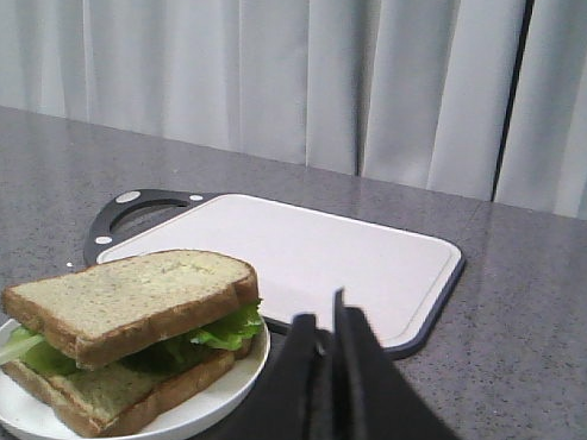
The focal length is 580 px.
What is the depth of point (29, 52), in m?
1.057
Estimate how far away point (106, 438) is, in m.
0.322
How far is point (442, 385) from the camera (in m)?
0.408
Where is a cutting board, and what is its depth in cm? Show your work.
Pixel: (307, 253)
Endpoints: (94, 222), (443, 304)
Span in pixels = sqrt((443 - 94)^2 + (304 - 222)^2) = 359 px
Real span: about 35.8 cm
Depth = focal length * real span / span in pixels = 580 * 35.8 / 359 = 57.8 cm
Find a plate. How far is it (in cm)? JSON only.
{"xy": [22, 414], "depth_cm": 35.0}
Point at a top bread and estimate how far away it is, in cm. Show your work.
Pixel: (99, 313)
Endpoints: (36, 331), (256, 276)
Span in pixels = sqrt((256 - 36)^2 + (331 - 276)^2) = 227 px
Real span: about 13.7 cm
Depth = focal length * real span / span in pixels = 580 * 13.7 / 227 = 35.0 cm
